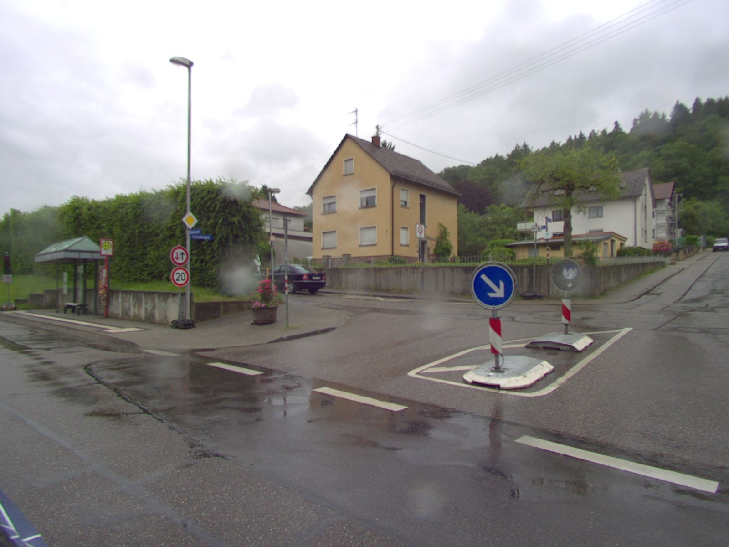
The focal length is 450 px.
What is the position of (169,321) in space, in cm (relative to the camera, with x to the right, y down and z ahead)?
(-616, 147, 1423)

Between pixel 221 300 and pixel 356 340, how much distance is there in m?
6.75

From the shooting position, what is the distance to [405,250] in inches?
1320

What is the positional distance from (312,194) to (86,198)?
55.4ft

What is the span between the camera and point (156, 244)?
770 inches

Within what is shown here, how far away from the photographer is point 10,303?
22.3 metres

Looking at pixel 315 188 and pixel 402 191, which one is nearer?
pixel 402 191

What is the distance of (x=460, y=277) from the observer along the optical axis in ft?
65.3

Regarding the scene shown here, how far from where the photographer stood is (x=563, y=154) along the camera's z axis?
237 inches

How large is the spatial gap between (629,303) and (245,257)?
42.9ft

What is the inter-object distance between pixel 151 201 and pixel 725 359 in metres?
19.4

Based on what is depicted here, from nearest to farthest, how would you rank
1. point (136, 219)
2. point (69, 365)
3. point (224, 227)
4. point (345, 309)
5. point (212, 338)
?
point (69, 365)
point (212, 338)
point (224, 227)
point (345, 309)
point (136, 219)

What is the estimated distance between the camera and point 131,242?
69.3 feet

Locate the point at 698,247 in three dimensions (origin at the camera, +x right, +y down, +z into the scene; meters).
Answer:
(43.24, -3.24, 59.88)

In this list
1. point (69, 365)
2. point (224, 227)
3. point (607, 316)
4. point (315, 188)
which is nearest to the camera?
point (607, 316)

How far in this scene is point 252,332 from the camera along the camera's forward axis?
12.1m

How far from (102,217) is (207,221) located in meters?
10.1

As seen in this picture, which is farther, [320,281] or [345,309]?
[320,281]

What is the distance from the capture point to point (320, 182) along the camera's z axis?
36.8m

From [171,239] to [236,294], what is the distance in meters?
4.74

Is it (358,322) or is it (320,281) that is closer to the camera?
(358,322)

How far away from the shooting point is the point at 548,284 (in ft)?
20.3

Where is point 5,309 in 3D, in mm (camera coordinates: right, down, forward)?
(-17859, 1762, 22219)
